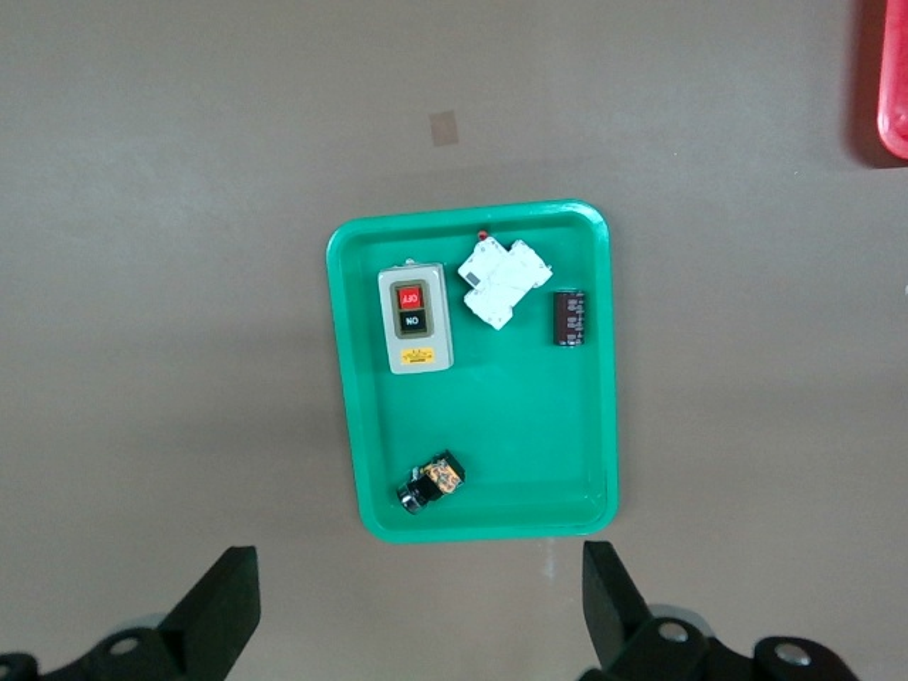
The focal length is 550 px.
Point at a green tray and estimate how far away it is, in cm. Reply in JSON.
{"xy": [521, 407], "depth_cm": 56.3}
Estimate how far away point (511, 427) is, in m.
0.57
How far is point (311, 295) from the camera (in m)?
0.56
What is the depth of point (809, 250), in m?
0.52
